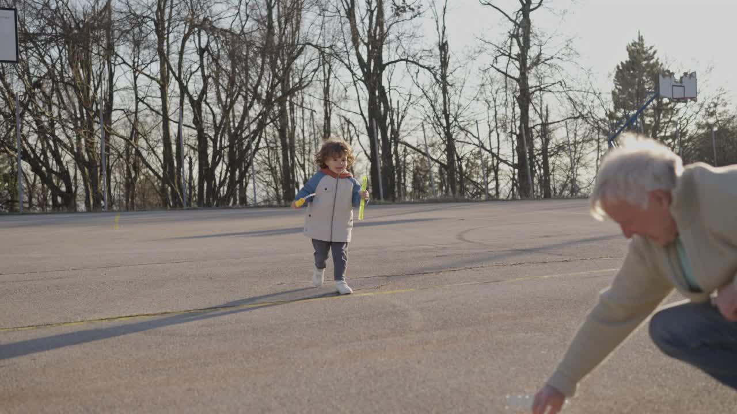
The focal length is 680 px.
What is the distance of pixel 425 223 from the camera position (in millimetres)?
13828

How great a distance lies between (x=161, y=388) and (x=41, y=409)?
0.51 m

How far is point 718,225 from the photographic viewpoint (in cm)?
176

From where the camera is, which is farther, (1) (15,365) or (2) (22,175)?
(2) (22,175)

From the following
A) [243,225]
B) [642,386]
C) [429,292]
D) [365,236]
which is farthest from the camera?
[243,225]

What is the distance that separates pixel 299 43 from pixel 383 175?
6705 mm

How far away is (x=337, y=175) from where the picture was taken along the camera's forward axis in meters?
6.33

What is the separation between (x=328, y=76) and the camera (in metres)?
31.9

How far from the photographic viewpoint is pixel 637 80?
4544 cm

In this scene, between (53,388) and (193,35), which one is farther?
(193,35)

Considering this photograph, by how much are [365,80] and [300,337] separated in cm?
2803

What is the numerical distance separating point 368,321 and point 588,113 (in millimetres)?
28971

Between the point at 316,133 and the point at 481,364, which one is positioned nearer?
the point at 481,364

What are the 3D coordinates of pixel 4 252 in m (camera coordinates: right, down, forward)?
(-5.04, 0.63, 9.48)

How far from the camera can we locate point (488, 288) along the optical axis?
5.79 m

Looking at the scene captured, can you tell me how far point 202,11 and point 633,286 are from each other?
27461 mm

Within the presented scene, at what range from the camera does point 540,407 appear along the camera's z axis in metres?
2.11

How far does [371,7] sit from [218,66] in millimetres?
7380

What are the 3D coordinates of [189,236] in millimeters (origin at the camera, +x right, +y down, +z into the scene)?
(-3088, 510, 11773)

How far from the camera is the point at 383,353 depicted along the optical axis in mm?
3734

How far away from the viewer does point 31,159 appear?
31469 millimetres

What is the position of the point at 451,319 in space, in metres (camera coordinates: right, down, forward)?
(0.55, 0.76, 4.57)

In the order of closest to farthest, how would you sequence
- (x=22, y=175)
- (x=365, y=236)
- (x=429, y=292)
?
(x=429, y=292) → (x=365, y=236) → (x=22, y=175)
